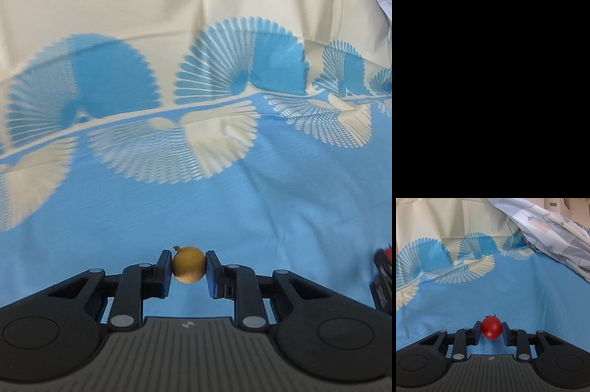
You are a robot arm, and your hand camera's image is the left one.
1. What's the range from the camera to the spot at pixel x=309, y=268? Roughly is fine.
Approx. 204 mm
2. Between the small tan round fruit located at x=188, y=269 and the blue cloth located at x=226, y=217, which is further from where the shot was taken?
The blue cloth
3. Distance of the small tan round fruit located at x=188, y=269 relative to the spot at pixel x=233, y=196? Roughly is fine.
Approx. 144 mm
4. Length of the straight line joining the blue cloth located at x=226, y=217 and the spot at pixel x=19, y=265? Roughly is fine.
Approx. 259 mm
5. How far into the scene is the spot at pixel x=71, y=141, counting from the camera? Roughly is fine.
Approx. 305 mm
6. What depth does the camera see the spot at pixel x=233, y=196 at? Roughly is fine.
Approx. 255 mm
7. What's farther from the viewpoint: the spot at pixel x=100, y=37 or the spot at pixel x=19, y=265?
The spot at pixel x=100, y=37
